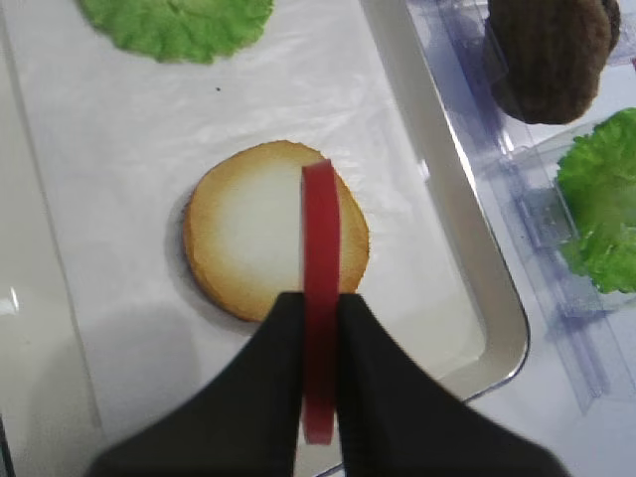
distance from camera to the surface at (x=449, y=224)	30 cm
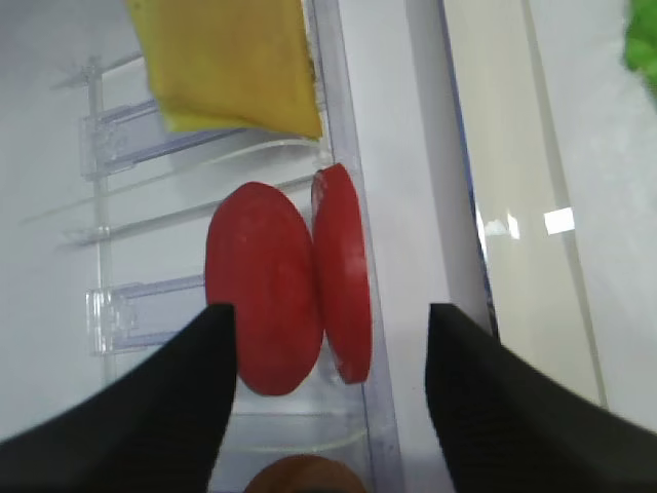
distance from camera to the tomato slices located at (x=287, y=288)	21 cm
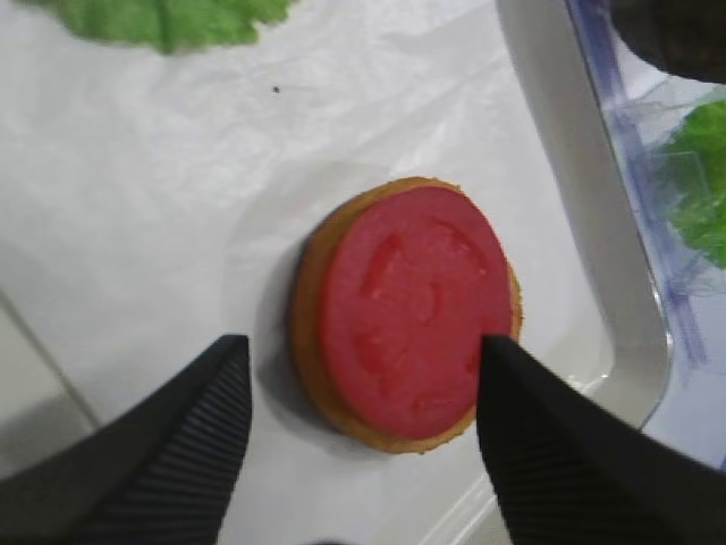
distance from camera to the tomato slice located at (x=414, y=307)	18 cm
